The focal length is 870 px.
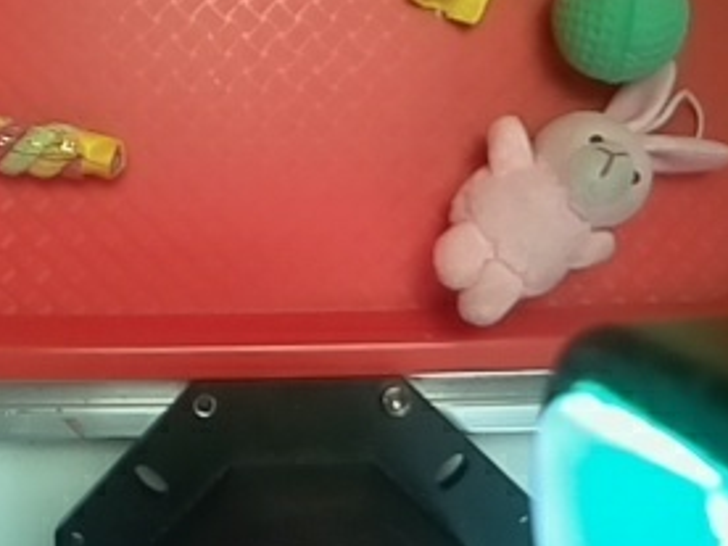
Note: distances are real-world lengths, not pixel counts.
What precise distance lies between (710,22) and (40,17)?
0.767 feet

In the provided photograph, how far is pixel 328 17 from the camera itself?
289 mm

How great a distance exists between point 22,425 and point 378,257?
5.33 inches

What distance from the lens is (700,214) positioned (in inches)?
12.52

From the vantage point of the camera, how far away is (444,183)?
0.301m

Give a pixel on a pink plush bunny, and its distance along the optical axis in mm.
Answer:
[565, 207], 291 mm

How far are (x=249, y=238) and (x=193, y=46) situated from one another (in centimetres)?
6.8

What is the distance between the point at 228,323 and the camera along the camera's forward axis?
29.0 cm

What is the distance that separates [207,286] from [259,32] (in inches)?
3.43

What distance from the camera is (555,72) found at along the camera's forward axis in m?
0.305

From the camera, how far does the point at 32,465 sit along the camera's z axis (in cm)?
29.7

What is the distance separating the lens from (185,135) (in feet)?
0.934

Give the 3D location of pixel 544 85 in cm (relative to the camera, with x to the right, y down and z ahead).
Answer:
(6.3, -6.4, 30.4)

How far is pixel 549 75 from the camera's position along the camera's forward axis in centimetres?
30.4

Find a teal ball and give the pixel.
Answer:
(623, 14)

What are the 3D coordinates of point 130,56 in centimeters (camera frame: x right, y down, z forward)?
(-7.7, -7.1, 27.9)

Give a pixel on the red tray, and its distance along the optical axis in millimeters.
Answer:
(220,344), 282 millimeters
